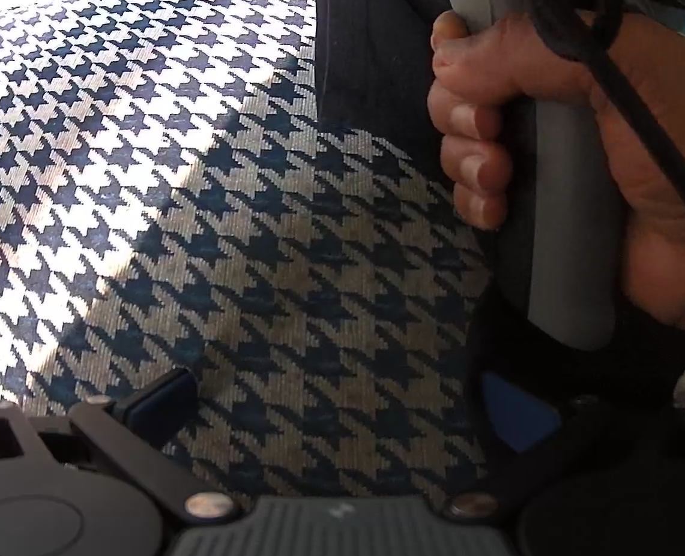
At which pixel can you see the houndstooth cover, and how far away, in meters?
(90, 154), 0.186 meters

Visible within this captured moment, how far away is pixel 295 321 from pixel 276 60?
0.144 metres

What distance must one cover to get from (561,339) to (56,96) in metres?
0.267

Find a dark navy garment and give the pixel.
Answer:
(362, 34)

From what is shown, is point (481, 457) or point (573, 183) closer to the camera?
point (573, 183)

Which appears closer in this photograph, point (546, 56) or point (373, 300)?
point (546, 56)

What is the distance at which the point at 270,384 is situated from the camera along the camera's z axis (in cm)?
15.3

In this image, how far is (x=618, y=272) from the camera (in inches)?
4.31

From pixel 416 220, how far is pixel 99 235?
0.446 ft

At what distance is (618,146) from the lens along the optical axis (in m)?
0.085

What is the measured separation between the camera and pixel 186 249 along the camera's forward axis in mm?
171

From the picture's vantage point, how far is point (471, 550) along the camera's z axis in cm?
5.1

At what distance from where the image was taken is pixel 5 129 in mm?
188

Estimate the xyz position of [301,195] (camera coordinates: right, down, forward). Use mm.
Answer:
(-17, -35, 186)

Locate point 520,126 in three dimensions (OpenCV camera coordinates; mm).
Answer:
(49, -41, 111)

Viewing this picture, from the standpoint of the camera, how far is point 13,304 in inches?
5.97

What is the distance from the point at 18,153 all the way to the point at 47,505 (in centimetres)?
20.6

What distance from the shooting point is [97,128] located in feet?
0.631
